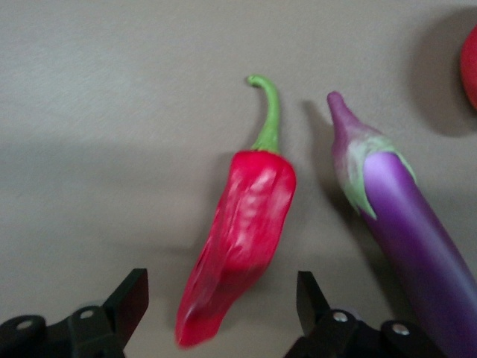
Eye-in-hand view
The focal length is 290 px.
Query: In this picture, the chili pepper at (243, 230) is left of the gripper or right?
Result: right
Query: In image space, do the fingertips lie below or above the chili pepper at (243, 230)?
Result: below
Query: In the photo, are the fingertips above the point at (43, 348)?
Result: yes
